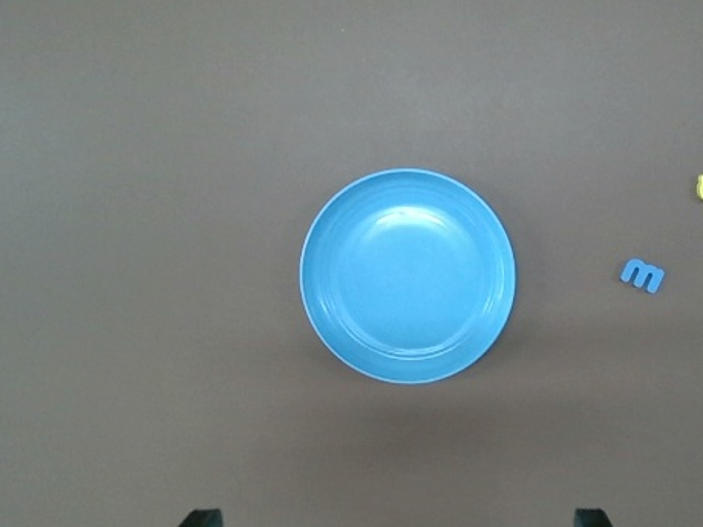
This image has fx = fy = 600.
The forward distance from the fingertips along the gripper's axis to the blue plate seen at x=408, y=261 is 399 millimeters.
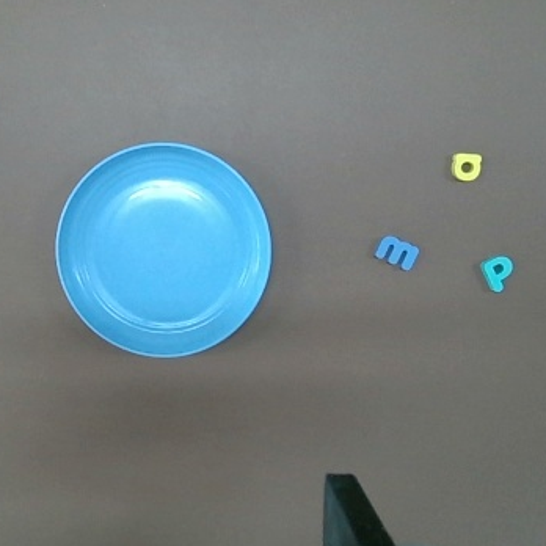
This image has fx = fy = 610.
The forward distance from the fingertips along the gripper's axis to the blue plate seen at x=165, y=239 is 414 millimeters.
